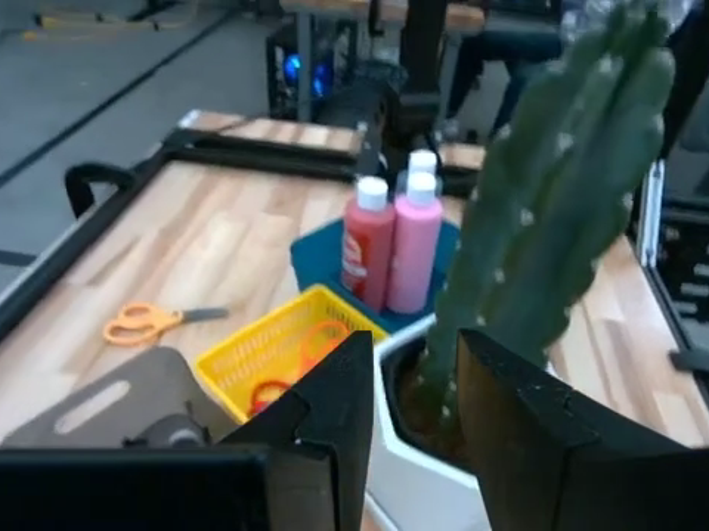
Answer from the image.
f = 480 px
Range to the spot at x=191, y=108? 3.00 m.
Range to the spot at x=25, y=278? 0.54 m.
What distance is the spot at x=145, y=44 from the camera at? 3.83 m.
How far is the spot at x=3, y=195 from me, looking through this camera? 2.22 m.
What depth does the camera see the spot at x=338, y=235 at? 0.56 m.
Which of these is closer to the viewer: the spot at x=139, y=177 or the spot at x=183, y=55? The spot at x=139, y=177.
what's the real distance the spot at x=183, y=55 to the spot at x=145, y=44 0.38 m.
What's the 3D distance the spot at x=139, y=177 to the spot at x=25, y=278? 0.23 m.
